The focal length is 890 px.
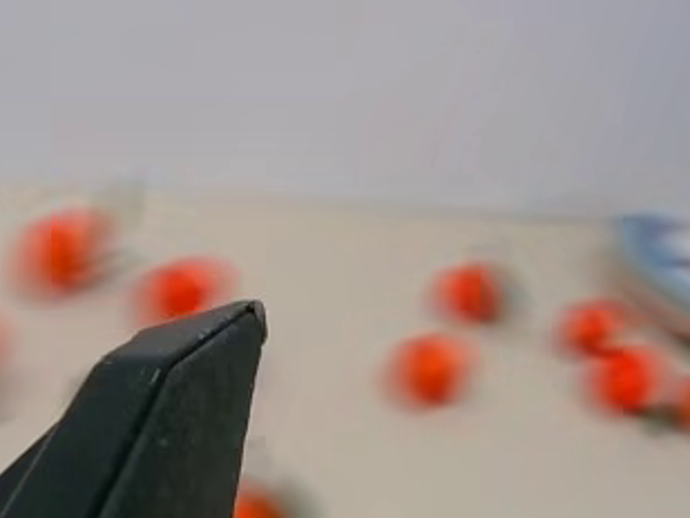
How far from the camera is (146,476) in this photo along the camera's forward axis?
73 millimetres

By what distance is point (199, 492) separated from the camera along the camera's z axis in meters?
0.086

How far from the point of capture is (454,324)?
1.961 feet

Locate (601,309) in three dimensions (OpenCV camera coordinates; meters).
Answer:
(0.201, 0.039, 0.673)

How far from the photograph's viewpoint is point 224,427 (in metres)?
0.094

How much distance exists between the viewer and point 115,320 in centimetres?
50.7

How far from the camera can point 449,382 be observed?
0.523 m

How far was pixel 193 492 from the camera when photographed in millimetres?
83

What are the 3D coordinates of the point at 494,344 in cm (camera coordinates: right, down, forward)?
(10.1, 5.8, 58.9)

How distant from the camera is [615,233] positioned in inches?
32.52

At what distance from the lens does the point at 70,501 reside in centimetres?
6.7
